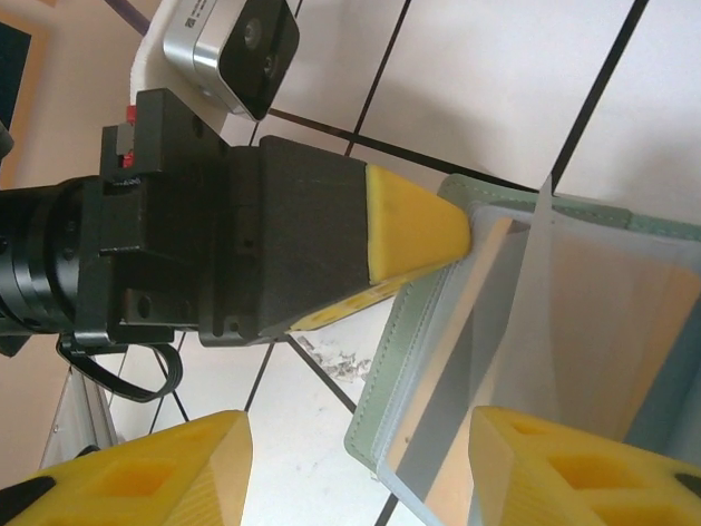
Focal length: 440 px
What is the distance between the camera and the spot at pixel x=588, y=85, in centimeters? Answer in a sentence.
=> The spot at pixel x=588, y=85 appears at a camera distance of 12.8 centimeters.
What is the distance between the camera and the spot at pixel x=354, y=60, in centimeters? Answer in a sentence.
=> The spot at pixel x=354, y=60 appears at a camera distance of 21.5 centimeters.
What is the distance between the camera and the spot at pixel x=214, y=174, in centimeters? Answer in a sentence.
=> The spot at pixel x=214, y=174 appears at a camera distance of 13.5 centimeters.
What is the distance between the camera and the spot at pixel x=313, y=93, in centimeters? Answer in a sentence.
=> The spot at pixel x=313, y=93 appears at a camera distance of 23.7 centimeters.
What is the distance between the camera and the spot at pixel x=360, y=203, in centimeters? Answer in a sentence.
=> The spot at pixel x=360, y=203 appears at a camera distance of 12.5 centimeters.
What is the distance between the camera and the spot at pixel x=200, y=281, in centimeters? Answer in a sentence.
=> The spot at pixel x=200, y=281 appears at a camera distance of 13.3 centimeters.
